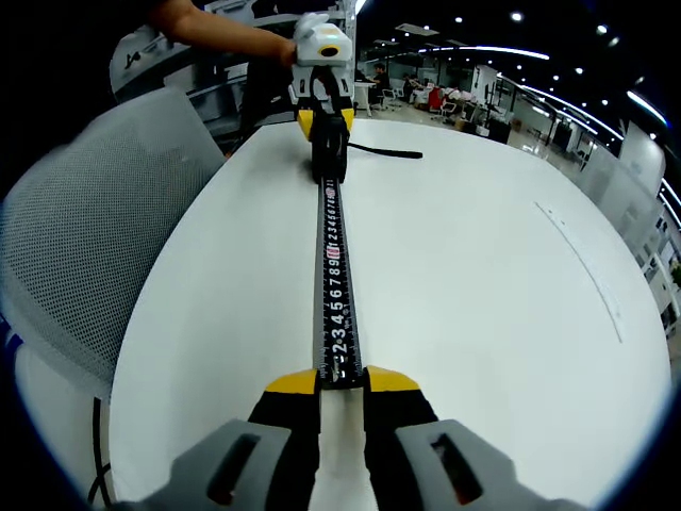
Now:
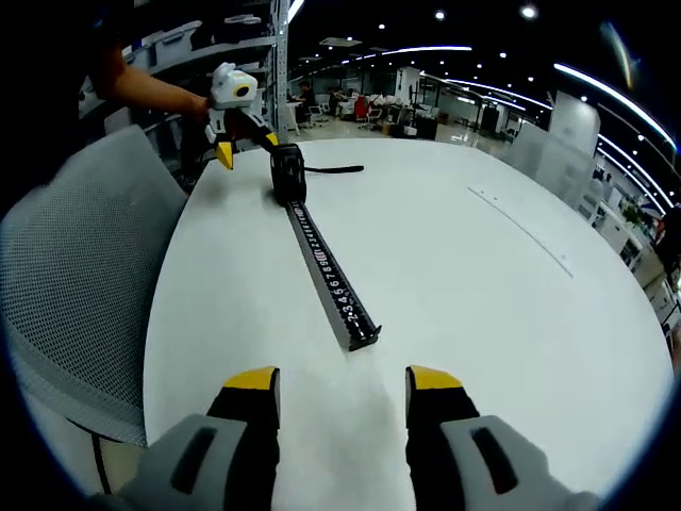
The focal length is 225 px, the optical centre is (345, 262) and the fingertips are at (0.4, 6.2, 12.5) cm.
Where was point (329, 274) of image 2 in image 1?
[334, 278]
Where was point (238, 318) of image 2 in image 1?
[230, 306]
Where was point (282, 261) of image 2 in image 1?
[291, 248]
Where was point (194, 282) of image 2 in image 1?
[197, 253]
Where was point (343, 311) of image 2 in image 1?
[331, 324]
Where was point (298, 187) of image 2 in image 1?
[336, 164]
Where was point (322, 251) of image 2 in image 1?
[338, 247]
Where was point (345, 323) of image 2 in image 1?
[326, 338]
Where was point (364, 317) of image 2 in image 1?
[352, 337]
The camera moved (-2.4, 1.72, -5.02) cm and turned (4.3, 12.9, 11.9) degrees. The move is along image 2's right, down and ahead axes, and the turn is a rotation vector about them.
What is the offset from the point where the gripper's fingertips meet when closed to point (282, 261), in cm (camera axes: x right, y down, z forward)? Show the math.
In image 1: (291, 248)
Lens distortion: small
Without the rotation = (291, 248) rotated by (-4.3, -12.9, -11.9) degrees = (234, 282)
Parallax in x = 234 - 282 = -48 px
Pixels from centre = 234 - 345 = -111 px
Depth = (focal length × move right - pixels from centre × move ahead) / parallax = (225 × (-2.4) - (-111) × (-5.02)) / (-48) = (-540 - 557.22) / (-48) = -1097.22 / (-48) = 22.9 cm
Right of the camera ≈ -6.6 cm
Down from the camera ≈ -0.1 cm
Offset = (right, down, depth) - fingertips = (-6.6, -0.1, 22.9) - (0.4, 6.2, 12.5) = (-7.0, -6.3, 10.4) cm
Is that point where the fingertips would close? no
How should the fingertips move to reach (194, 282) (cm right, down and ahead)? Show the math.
In image 1: (197, 253)
Lens distortion: noticeable, but triangulation still works here
Without the rotation = (197, 253) rotated by (-4.3, -12.9, -11.9) degrees = (113, 313)
Parallax in x = 113 - 194 = -81 px
Pixels from centre = 113 - 345 = -232 px
Depth = (focal length × move right - pixels from centre × move ahead) / parallax = (225 × (-2.4) - (-232) × (-5.02)) / (-81) = (-540 - 1164.64) / (-81) = -1704.64 / (-81) = 21.0 cm
Right of the camera ≈ -16.9 cm
Down from the camera ≈ 2.2 cm
Offset = (right, down, depth) - fingertips = (-16.9, 2.2, 21.0) - (0.4, 6.2, 12.5) = (-17.3, -4.0, 8.5) cm
Is that point where the fingertips would close? no
